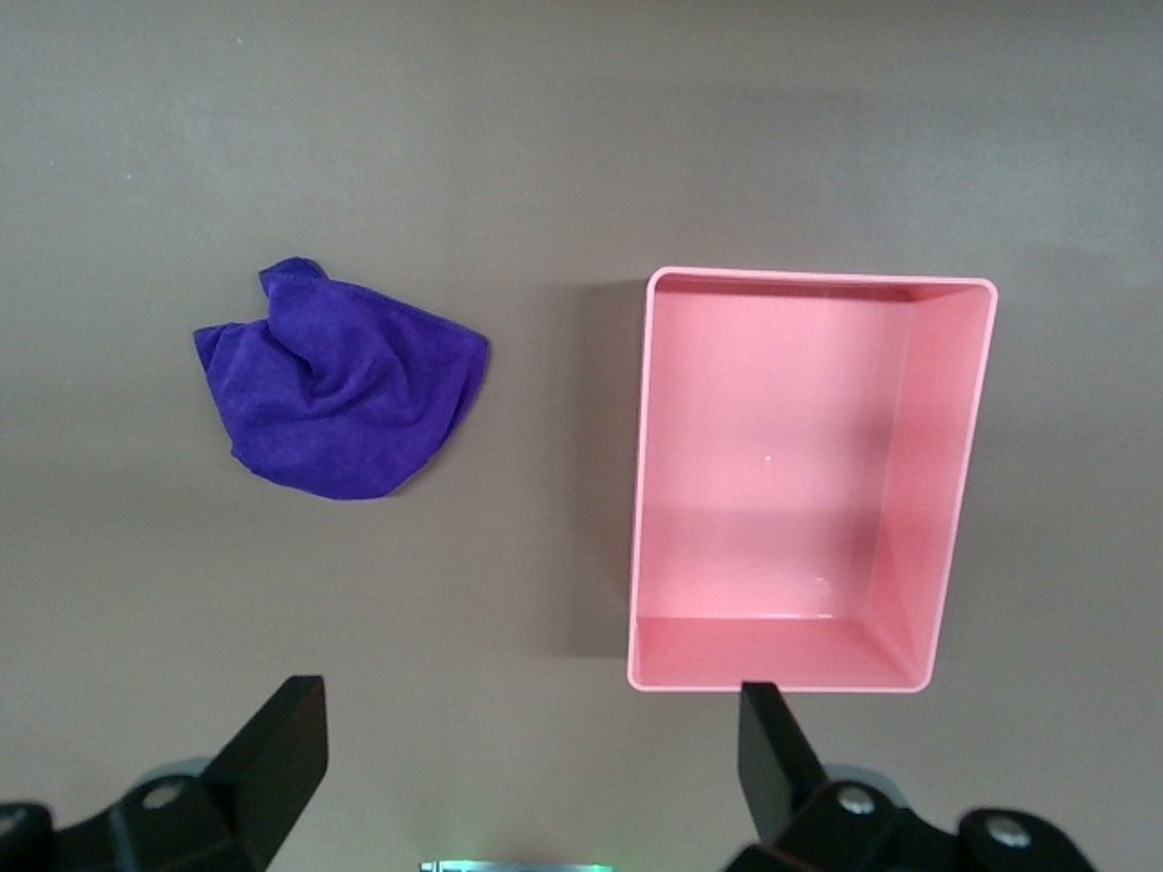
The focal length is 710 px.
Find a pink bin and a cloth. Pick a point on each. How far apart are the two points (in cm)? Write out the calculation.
Pink bin: at (809, 400), depth ≈ 59.2 cm
Cloth: at (340, 391), depth ≈ 54.5 cm
Offset across the image ≈ 37.8 cm
Depth offset = 59.2 − 54.5 = 4.7 cm
Distance = √(offset across the image² + depth offset²) = √(37.8² + 4.7²) = 38.1 cm
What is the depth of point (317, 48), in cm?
51.6
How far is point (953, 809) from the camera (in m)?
0.70
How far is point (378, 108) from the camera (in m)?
0.53
